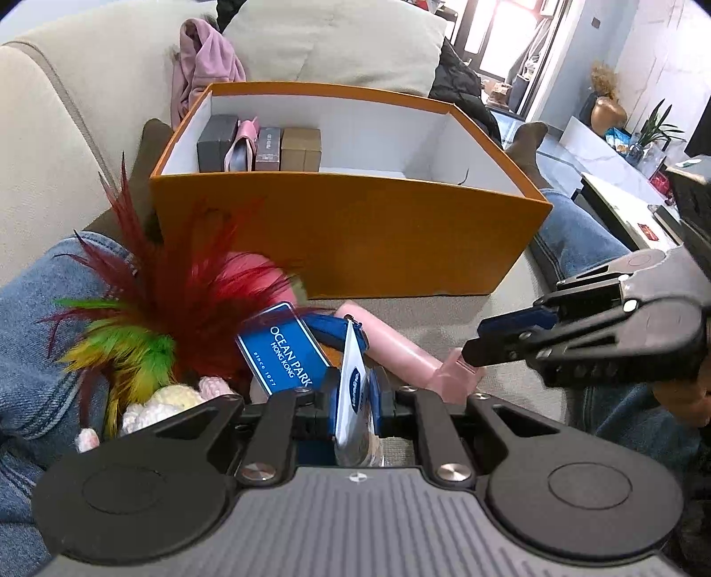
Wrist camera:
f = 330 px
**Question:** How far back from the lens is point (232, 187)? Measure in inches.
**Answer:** Depth: 6.7 in.

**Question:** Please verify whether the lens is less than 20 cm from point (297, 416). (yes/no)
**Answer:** Yes.

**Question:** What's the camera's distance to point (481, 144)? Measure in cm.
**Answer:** Depth: 31.0 cm.

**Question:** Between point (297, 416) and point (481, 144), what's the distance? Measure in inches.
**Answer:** roughly 13.0 in

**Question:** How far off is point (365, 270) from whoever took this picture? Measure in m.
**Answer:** Estimated at 0.247 m.

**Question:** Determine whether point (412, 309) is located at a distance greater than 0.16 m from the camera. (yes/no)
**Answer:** Yes.

